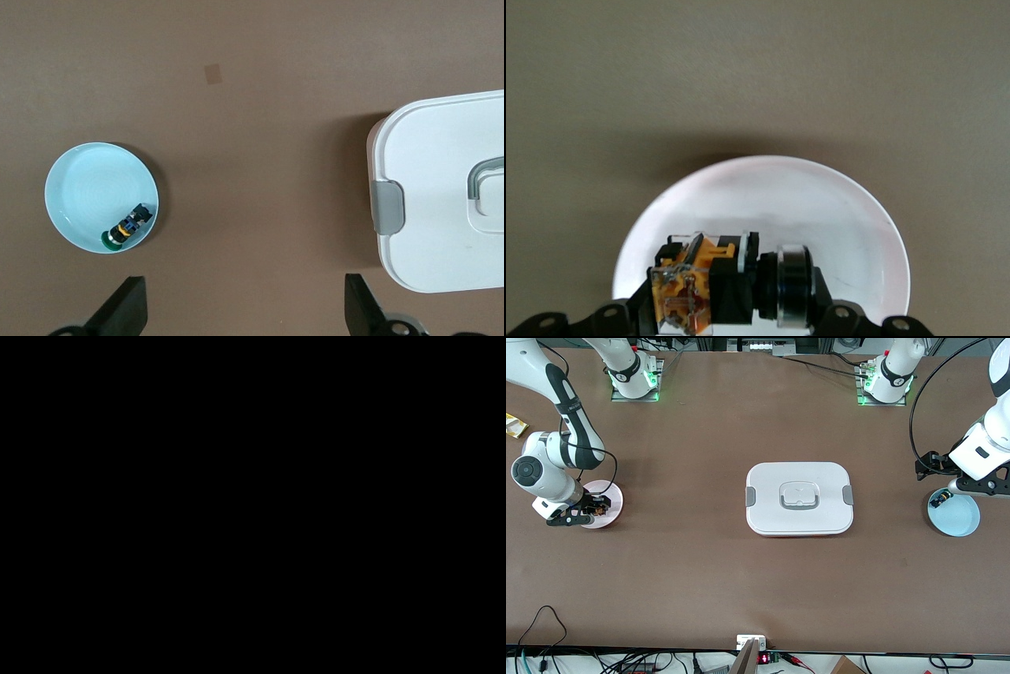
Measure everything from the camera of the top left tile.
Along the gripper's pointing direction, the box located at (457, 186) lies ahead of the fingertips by 9 in.
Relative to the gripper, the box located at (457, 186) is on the right.
